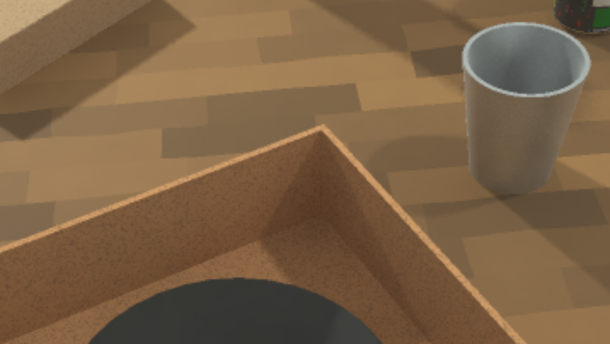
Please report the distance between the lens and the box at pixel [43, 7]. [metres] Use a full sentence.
The distance from the camera to the box at pixel [43, 7] comes out to 0.893 m.
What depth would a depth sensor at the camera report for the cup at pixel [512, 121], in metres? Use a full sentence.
The distance from the camera to the cup at pixel [512, 121] comes out to 0.743 m.
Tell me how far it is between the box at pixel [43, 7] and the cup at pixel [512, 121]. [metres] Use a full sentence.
Between the box at pixel [43, 7] and the cup at pixel [512, 121], the distance is 0.370 m.
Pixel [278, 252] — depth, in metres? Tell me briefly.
From the lens, pixel [278, 252] is about 0.753 m away.
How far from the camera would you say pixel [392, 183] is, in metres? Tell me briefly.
In camera coordinates, pixel [392, 183] has a depth of 0.804 m.
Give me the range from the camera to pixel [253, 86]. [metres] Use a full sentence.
The distance from the camera to pixel [253, 86] comes out to 0.886 m.
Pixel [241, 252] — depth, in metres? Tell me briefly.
The camera sees pixel [241, 252] at a depth of 0.753 m.
